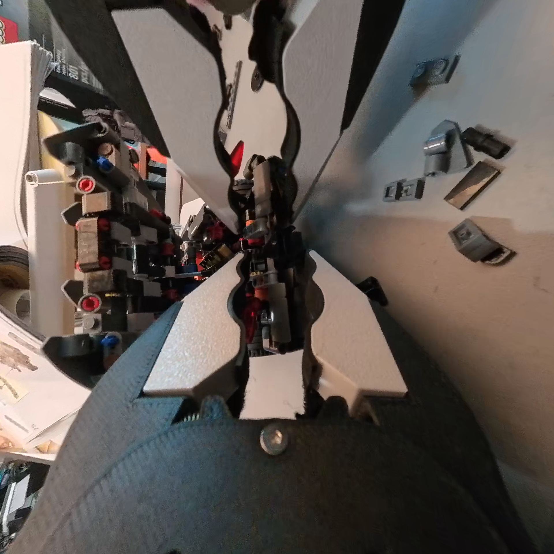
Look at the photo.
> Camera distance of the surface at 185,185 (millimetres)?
Maybe 432 mm.
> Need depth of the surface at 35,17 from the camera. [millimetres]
It's roughly 310 mm from the lens.
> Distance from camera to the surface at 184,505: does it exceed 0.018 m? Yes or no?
yes
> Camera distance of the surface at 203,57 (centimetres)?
7.1 cm from the camera.
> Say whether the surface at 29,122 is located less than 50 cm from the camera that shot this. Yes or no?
yes
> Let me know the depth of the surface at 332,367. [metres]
Close to 0.067 m.
